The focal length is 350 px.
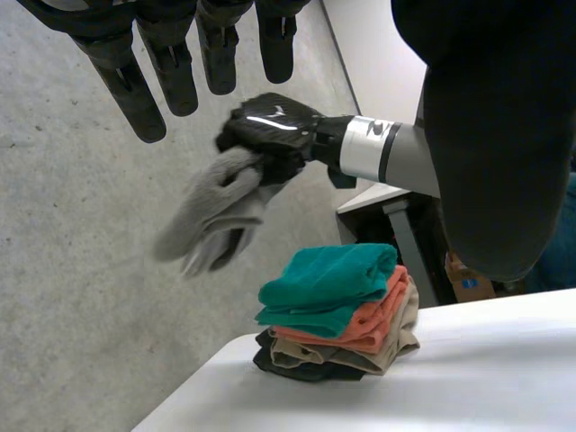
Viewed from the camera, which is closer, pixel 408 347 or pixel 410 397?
pixel 410 397

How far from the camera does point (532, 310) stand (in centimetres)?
56.1

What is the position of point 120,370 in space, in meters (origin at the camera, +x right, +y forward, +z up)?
(-0.324, 0.674, -0.291)

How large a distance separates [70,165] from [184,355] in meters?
0.476

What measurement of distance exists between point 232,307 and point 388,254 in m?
0.542

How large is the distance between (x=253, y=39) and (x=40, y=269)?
1.279 m

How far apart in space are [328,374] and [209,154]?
74.0 centimetres

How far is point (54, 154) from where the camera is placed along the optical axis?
676 mm

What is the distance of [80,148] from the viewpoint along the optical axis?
2.379 feet

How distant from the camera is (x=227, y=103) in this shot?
1.226 meters

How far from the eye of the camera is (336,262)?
593mm

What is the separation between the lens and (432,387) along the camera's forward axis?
0.471m

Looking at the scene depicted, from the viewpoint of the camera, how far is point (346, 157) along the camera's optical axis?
369mm

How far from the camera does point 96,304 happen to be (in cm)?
66.9

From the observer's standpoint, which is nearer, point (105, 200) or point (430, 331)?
point (430, 331)

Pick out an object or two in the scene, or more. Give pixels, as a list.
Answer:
- grey towel (211,217)

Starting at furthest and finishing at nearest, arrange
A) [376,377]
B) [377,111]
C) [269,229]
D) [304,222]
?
[377,111] → [304,222] → [269,229] → [376,377]

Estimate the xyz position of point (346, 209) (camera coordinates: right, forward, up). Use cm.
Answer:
(29.8, 181.6, 5.0)
